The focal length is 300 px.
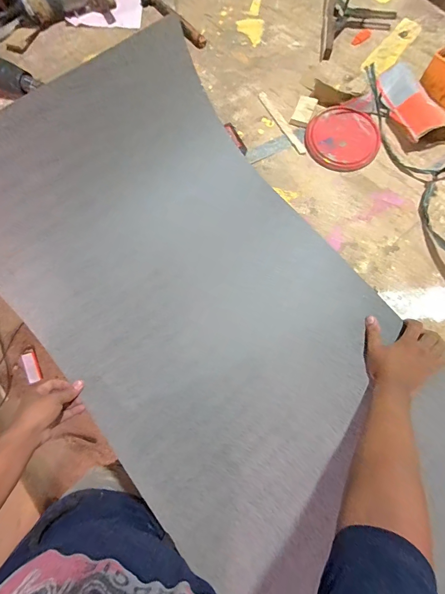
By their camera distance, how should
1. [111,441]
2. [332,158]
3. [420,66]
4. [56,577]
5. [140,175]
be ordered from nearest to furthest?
1. [56,577]
2. [111,441]
3. [140,175]
4. [332,158]
5. [420,66]

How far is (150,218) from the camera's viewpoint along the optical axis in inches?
26.23

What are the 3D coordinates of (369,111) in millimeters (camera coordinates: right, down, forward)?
(370, -465, 755)

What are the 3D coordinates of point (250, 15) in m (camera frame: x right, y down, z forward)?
(0.082, -0.814, 0.870)

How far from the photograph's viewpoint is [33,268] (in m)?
0.608

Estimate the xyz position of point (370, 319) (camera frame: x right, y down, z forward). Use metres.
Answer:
(0.298, 0.046, 0.604)

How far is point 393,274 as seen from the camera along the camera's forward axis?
666 mm

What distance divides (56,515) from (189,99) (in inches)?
32.80

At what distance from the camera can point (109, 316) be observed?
63.0cm

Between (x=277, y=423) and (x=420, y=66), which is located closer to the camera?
(x=277, y=423)

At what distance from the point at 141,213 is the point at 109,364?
13.01 inches

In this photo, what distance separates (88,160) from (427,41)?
97.2 cm

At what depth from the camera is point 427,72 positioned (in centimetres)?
77.3

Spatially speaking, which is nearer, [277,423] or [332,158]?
[277,423]

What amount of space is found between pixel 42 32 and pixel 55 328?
0.883 metres

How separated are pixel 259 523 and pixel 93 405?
1.224ft

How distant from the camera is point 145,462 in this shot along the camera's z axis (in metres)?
0.572

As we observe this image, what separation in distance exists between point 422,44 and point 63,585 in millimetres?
1318

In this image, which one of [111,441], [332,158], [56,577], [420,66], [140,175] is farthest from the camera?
[420,66]

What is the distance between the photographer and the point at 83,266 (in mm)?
643

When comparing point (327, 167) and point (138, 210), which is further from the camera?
point (327, 167)

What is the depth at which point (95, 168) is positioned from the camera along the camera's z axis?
24.70 inches

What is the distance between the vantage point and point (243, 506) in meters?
0.539
